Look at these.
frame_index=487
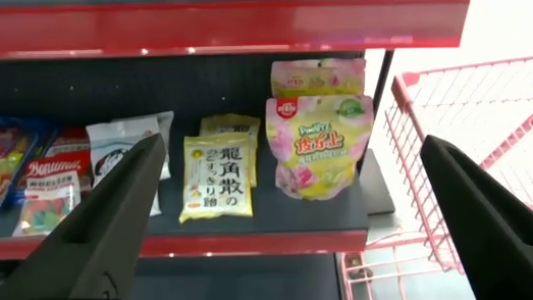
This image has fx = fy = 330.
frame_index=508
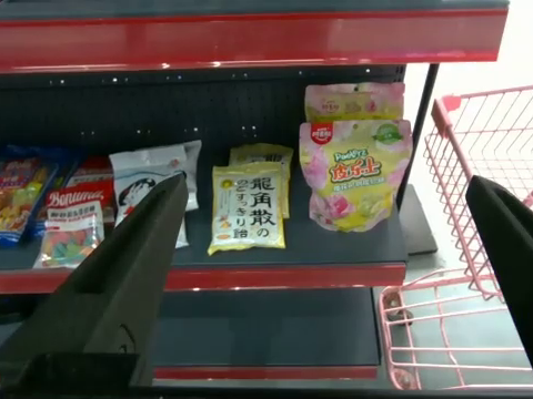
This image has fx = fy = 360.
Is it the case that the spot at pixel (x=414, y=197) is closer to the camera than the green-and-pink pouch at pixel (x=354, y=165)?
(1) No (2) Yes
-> 1
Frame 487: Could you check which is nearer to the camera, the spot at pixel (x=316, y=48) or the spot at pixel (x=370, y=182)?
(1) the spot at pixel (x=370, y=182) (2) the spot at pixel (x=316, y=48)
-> 2
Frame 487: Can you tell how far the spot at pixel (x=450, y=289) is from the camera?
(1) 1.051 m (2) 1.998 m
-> 1
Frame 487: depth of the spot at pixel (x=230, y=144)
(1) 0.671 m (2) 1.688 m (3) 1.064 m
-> 1
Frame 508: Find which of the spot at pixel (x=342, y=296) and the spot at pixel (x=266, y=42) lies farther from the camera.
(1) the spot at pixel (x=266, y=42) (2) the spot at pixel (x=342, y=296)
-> 2
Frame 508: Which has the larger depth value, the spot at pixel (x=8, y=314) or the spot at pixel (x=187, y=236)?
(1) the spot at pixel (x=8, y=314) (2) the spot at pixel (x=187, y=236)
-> 1
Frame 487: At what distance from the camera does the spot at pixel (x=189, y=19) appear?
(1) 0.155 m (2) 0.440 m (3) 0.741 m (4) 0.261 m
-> 4
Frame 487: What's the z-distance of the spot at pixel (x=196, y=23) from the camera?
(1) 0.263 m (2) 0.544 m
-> 1
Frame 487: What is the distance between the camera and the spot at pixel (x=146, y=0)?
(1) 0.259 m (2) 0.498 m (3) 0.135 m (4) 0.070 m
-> 1
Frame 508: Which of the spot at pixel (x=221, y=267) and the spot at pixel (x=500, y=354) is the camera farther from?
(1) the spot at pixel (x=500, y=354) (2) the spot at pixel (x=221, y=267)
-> 1
